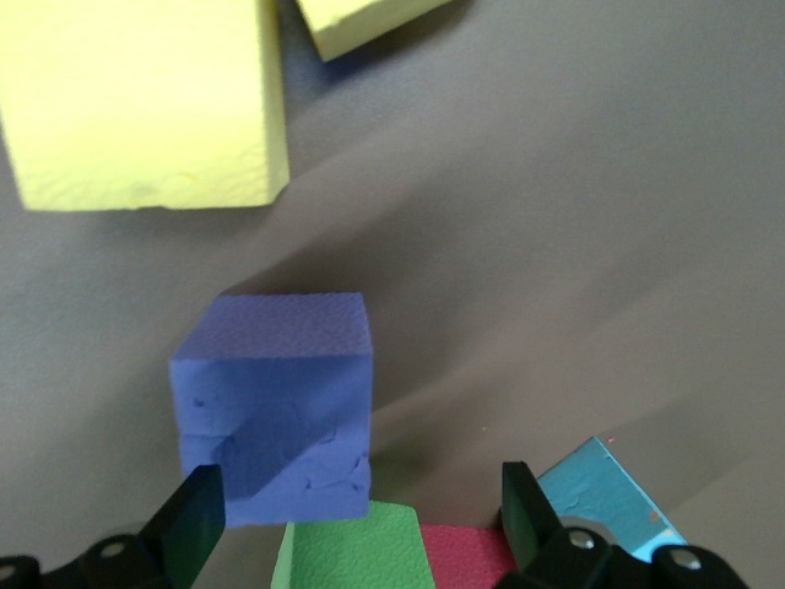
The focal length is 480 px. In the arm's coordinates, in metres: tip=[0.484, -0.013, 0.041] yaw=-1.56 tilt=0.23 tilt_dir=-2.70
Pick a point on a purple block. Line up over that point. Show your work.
Purple block: at (276, 405)
Where the gripper would land: (364, 469)
Error right in the picture ~ -0.026 m
Error up in the picture ~ 0.033 m
Picture right, in the arm's axes = (cos(yaw), sin(yaw)) = (cos(-1.56), sin(-1.56)) = (0.011, -1.000)
Picture up, in the arm's axes = (-sin(yaw), cos(yaw)) = (1.000, 0.011)
Move = error right * picture right + error up * picture up = -0.026 * (0.011, -1.000) + 0.033 * (1.000, 0.011) = (0.033, 0.026) m
Goal = tip + move = (0.484, -0.013) + (0.033, 0.026) = (0.517, 0.013) m
Length of the move = sqrt(0.033**2 + 0.026**2) = 0.042 m
Lined up before moving (within 0.02 m)? 0.042 >= 0.02, so no
